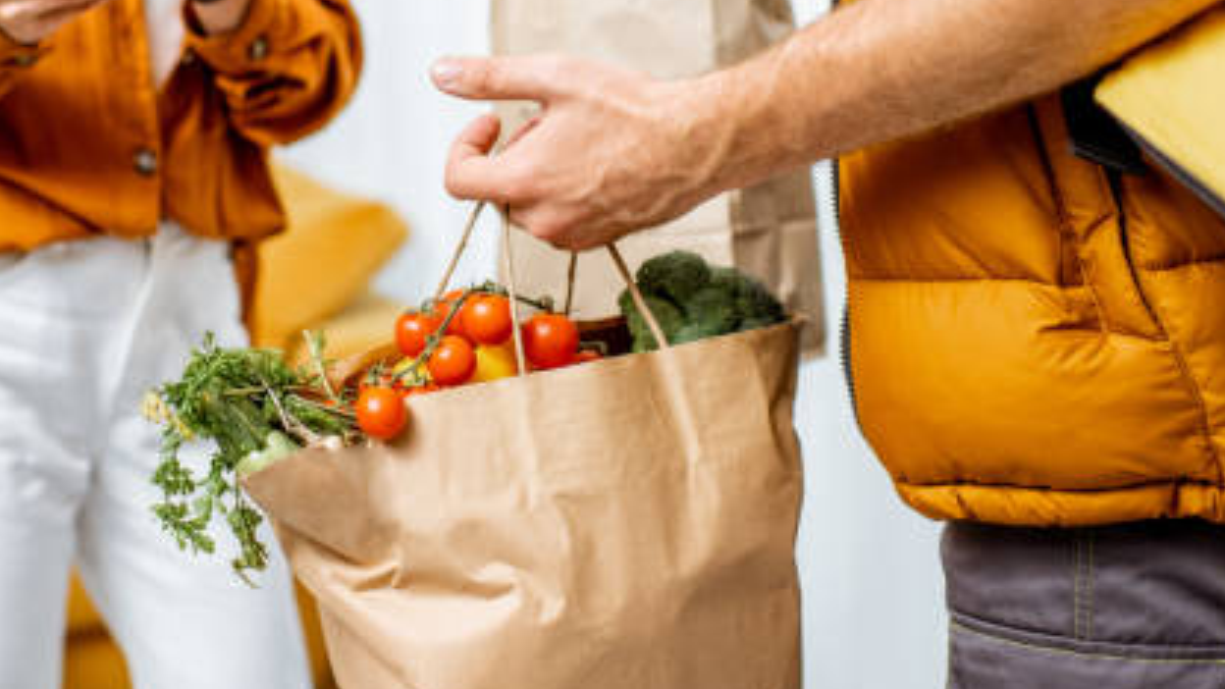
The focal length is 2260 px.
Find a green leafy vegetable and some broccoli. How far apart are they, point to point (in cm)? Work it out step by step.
Green leafy vegetable: pixel (237, 437), depth: about 119.1 cm
Broccoli: pixel (699, 301), depth: about 128.5 cm
Difference in the image plane: about 26.2 cm
Depth difference = 128.5 - 119.1 = 9.4 cm
Distance = sqrt(difference in the image plane^2 + depth difference^2) = sqrt(26.2^2 + 9.4^2) = 27.8 cm
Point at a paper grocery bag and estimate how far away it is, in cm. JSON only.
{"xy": [661, 39], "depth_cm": 162.5}
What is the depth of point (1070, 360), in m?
1.112
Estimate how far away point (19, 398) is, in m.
1.599
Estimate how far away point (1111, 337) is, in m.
1.109
